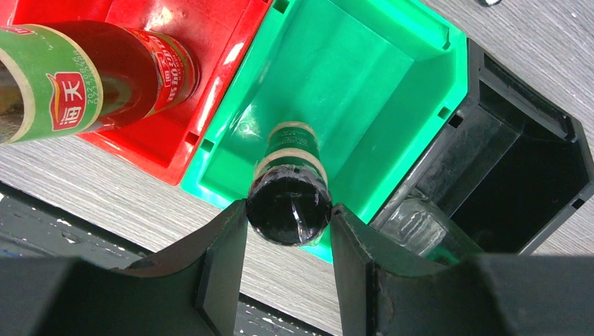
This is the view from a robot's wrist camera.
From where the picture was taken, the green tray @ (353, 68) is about 243 mm away.
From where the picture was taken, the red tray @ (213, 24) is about 227 mm away.
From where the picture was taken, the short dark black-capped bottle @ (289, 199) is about 136 mm away.
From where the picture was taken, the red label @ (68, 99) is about 105 mm away.
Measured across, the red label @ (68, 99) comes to 13 mm.
